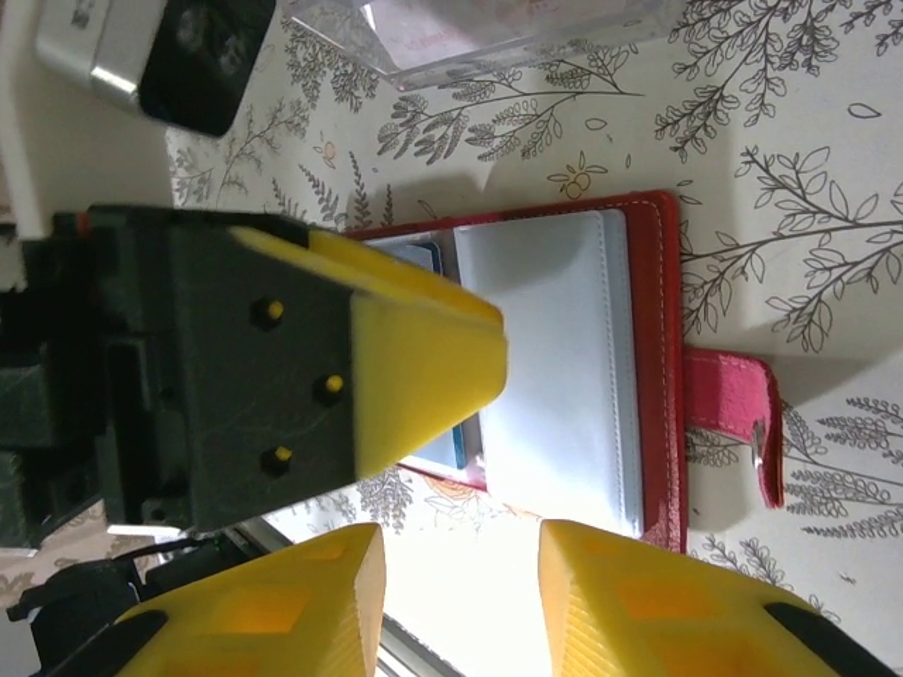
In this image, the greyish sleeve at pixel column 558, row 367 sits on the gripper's right.
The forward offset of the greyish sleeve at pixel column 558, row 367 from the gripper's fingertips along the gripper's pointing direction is 0.08m.
